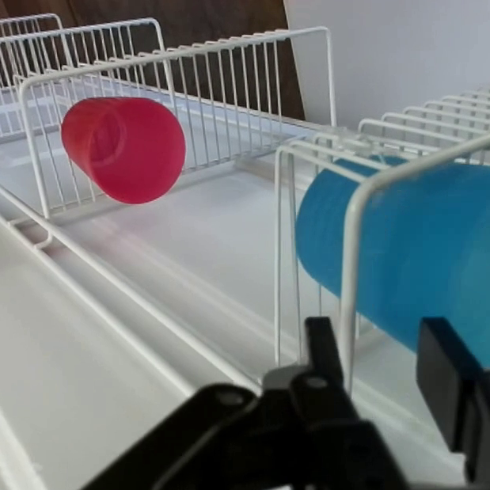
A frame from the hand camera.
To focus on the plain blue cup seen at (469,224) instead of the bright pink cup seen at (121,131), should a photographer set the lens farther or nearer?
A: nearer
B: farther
A: nearer
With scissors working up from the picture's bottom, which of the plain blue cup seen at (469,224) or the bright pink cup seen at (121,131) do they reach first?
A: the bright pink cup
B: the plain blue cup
B: the plain blue cup
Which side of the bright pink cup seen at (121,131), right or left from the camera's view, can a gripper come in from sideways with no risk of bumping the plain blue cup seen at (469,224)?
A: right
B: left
B: left
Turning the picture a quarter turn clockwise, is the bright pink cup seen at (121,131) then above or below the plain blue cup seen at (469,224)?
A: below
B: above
B: above
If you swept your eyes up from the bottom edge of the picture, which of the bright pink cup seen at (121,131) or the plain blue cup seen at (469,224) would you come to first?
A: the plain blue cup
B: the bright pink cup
A: the plain blue cup
